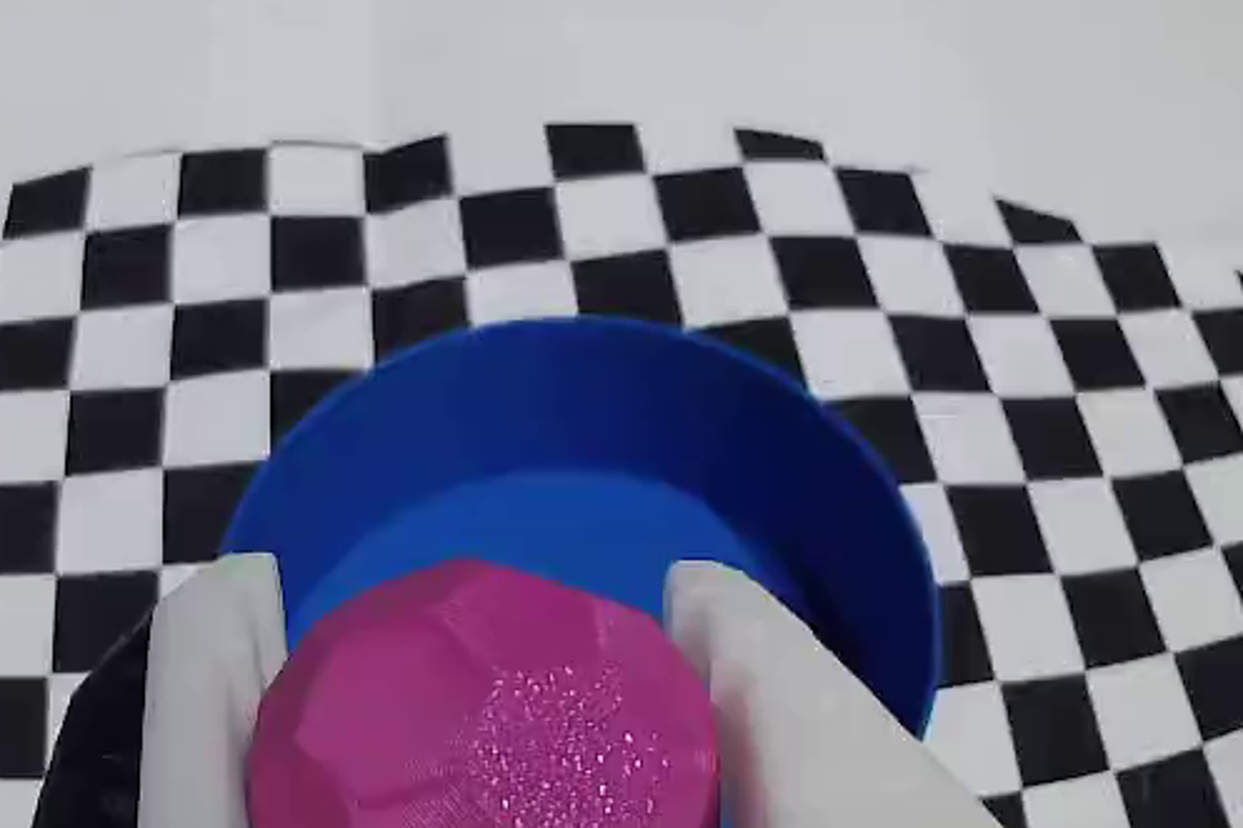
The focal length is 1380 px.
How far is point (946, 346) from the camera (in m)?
0.263
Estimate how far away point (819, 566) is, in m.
0.220
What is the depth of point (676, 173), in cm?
28.6
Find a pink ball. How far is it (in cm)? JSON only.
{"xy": [483, 799], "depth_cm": 8.3}
